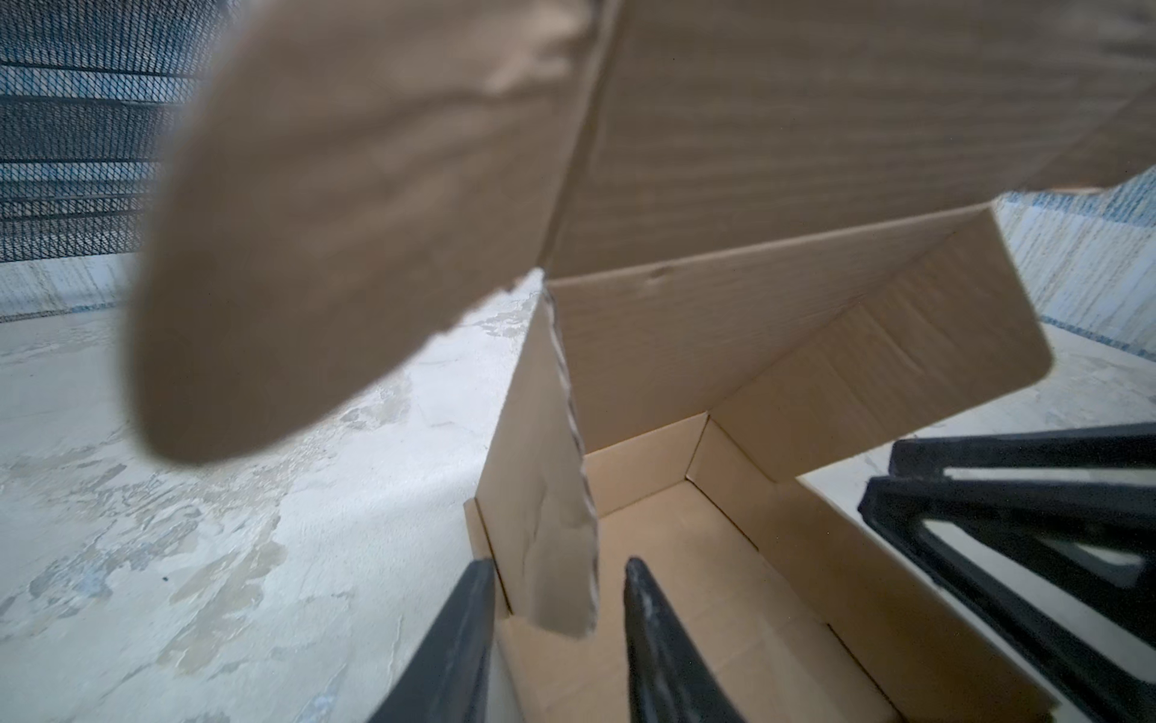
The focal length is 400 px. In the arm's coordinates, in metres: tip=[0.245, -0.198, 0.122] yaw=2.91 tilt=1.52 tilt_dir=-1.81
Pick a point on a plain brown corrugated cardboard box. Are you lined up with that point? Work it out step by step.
Plain brown corrugated cardboard box: pixel (825, 106)
Going straight down, the gripper lands at: (559, 579)
Error right in the picture ~ 0.034 m
Error up in the picture ~ 0.007 m
Picture right, in the arm's axes = (cos(yaw), sin(yaw)) = (cos(2.91), sin(2.91)) = (-0.973, 0.230)
Picture up, in the arm's axes = (-sin(yaw), cos(yaw)) = (-0.230, -0.973)
Move = error right * picture right + error up * picture up = 0.034 * (-0.973, 0.230) + 0.007 * (-0.230, -0.973) = (-0.035, 0.001) m
Goal = tip + move = (0.245, -0.198) + (-0.035, 0.001) = (0.210, -0.197) m
Distance to move = sqrt((-0.035)**2 + 0.001**2) = 0.035 m
Lined up (within 0.02 m)? 0.035 >= 0.02, so no
